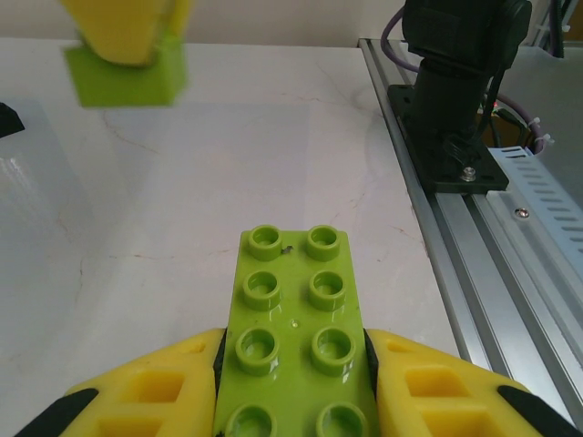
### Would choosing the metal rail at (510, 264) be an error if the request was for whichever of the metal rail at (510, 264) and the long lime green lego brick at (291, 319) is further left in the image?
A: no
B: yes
B

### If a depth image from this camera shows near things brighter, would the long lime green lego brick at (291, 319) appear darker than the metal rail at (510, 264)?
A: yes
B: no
B

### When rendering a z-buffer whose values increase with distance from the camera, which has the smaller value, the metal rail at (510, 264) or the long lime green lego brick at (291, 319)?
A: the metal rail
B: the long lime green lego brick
B

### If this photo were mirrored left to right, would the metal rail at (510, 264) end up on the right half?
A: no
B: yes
A

